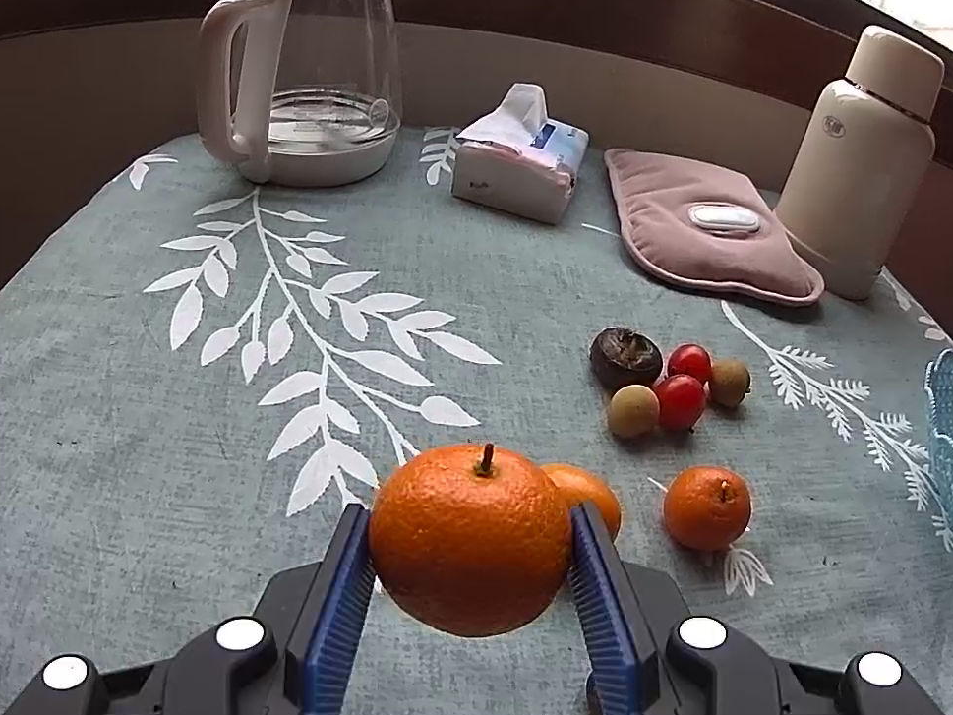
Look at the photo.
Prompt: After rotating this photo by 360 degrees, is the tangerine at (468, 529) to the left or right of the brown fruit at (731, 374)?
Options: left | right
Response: left

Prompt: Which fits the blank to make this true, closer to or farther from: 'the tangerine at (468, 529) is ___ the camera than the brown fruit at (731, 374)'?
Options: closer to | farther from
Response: closer to

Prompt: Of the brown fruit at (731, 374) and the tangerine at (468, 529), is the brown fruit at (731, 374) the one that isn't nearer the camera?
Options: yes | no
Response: yes

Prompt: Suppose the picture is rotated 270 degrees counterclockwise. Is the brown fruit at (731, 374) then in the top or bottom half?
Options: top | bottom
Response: bottom

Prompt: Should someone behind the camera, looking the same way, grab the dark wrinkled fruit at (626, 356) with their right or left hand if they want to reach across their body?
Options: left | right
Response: left

